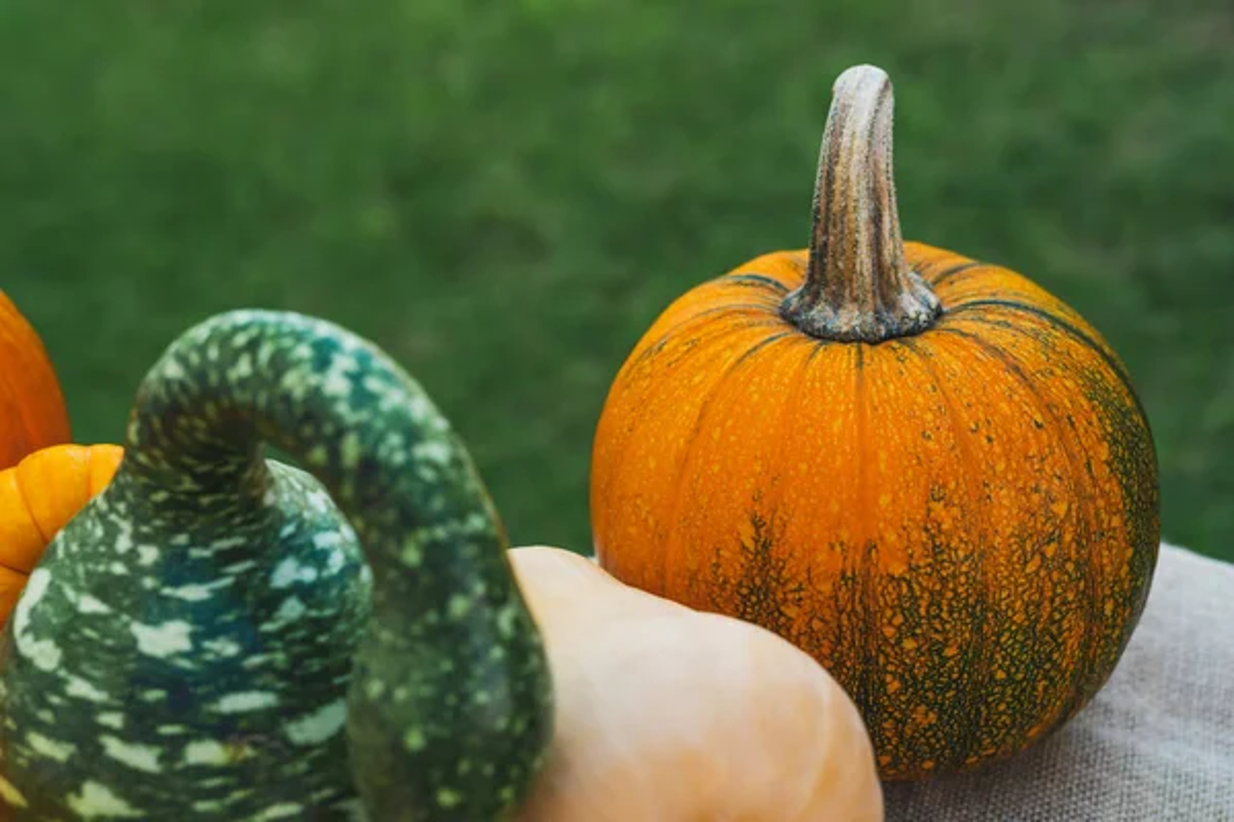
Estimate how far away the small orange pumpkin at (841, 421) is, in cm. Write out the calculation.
Opposite edges: (661, 312), (1119, 663)
Actual span ≈ 14.5 cm
Span in the image = √((1119 - 661)² + (663 - 312)²) = 577 px
Focal length ≈ 2580 px
Depth = focal length · actual span / span in the image = 2580 · 14.5 / 577 = 64.8 cm
